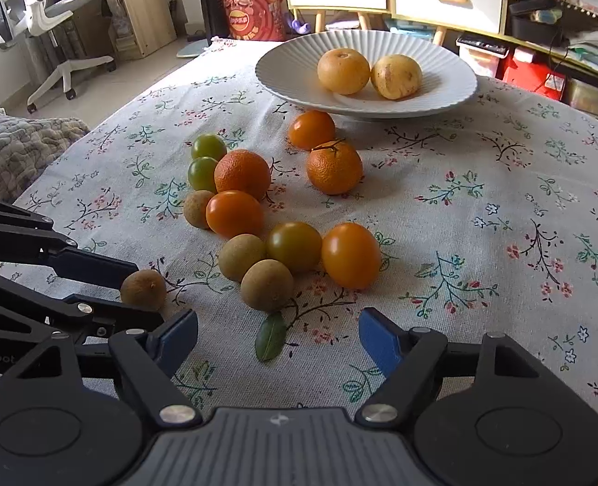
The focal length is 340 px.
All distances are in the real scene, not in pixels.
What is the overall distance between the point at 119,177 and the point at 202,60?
252 mm

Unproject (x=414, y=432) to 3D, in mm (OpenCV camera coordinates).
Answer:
(20, 32, 49)

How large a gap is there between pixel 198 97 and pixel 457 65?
0.904 ft

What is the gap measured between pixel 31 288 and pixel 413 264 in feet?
0.858

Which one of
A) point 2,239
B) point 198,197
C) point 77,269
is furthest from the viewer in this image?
point 198,197

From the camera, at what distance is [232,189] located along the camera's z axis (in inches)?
7.93

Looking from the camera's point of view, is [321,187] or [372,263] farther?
[321,187]

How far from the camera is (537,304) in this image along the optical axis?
0.158 metres

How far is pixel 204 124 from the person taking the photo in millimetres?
298

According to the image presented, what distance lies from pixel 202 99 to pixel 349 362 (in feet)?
1.002

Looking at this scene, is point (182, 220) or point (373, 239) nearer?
point (373, 239)

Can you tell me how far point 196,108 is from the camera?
32.3 centimetres

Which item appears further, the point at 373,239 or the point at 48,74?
the point at 48,74

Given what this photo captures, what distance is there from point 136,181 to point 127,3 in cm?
167.7

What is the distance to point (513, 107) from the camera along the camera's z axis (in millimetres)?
288

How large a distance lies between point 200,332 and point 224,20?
1480 millimetres

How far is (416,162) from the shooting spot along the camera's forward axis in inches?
9.29

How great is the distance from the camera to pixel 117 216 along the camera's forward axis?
0.238m

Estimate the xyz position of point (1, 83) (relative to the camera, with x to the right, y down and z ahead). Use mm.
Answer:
(-1864, -1006, 1362)

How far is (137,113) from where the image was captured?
33.7 cm

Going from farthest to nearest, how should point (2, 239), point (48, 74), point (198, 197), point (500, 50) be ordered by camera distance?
point (48, 74)
point (500, 50)
point (198, 197)
point (2, 239)

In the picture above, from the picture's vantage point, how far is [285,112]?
0.958 feet

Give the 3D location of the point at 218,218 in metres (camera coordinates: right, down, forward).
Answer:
(-0.047, -0.014, 0.194)
